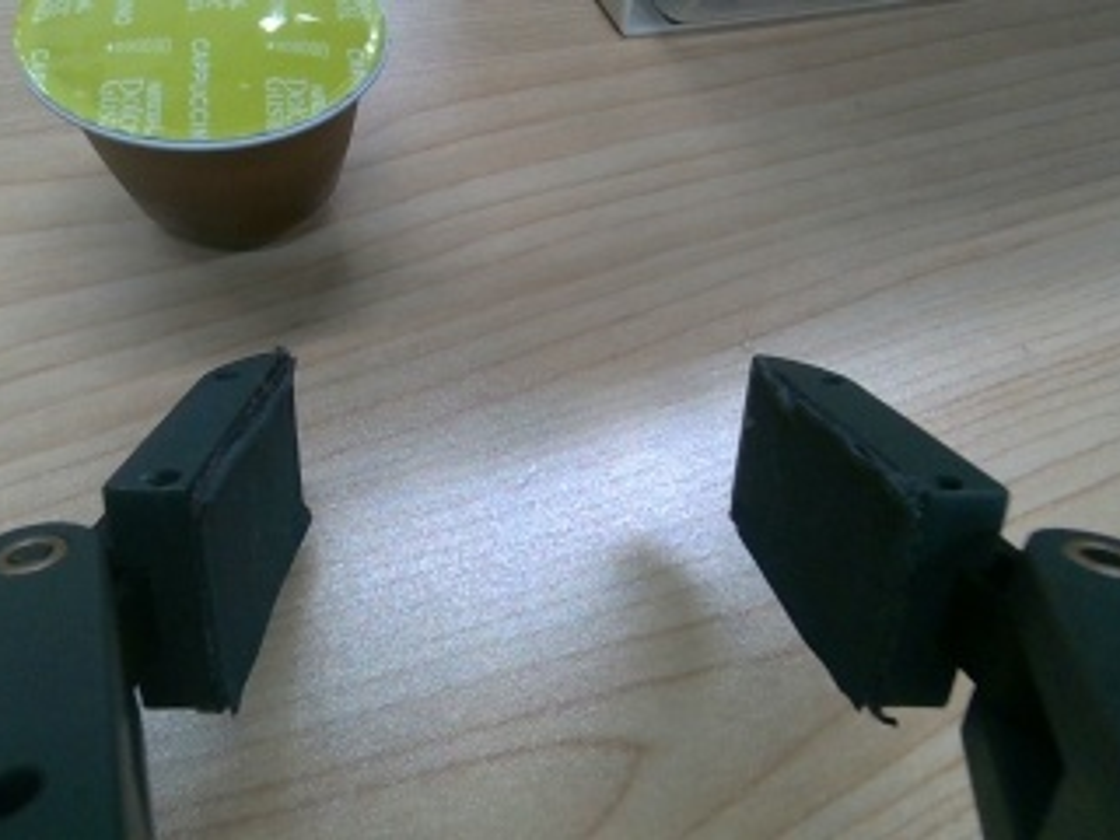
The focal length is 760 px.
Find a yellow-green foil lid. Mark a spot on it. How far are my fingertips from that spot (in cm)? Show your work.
Where the fingertips would meet: at (506, 387), depth ≈ 10.8 cm
Yellow-green foil lid: at (166, 71), depth ≈ 10.6 cm
Ahead = object depth − fingertip depth = 10.6 − 10.8 = -0.2 cm
Right of the fingertips ≈ -4.8 cm
Down from the fingertips ≈ -4.4 cm
Total distance = √(ahead² + right² + down²) = √((-0.2)² + (-4.8)² + (-4.4)²) = 6.5 cm
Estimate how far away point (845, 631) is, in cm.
8.0
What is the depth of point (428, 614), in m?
0.108
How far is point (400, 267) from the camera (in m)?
0.139
